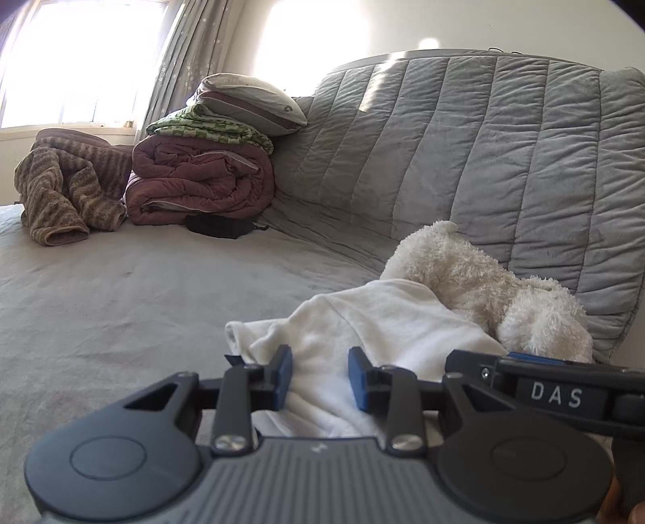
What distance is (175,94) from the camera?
1.85 meters

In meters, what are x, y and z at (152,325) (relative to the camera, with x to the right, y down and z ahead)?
(-0.196, 0.048, 0.316)

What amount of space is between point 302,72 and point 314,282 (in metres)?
1.16

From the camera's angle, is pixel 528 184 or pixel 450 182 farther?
pixel 450 182

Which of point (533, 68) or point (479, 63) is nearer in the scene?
point (533, 68)

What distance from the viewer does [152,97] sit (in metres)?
1.72

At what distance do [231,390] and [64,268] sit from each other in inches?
20.96

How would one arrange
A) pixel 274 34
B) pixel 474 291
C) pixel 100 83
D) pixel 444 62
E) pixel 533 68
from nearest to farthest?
pixel 474 291 → pixel 533 68 → pixel 444 62 → pixel 274 34 → pixel 100 83

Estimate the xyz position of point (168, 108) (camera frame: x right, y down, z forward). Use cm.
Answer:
(-118.2, -138.8, 186.8)

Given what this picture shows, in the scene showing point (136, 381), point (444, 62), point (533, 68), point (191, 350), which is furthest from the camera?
point (444, 62)

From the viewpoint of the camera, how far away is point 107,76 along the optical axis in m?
1.59

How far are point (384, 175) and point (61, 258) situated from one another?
0.74m

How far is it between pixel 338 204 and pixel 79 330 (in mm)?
677

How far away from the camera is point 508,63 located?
18.03 inches

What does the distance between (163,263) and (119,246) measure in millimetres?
166

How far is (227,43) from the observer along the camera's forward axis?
6.280ft

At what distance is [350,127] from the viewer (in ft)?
2.70

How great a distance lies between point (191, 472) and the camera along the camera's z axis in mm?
50

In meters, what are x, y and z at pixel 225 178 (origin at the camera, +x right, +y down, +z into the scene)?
(-0.313, -0.356, 0.939)

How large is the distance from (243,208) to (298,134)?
345 millimetres

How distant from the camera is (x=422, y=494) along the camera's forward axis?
4.7 centimetres

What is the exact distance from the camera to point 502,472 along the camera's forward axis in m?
0.05

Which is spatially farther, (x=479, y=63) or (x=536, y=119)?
(x=479, y=63)
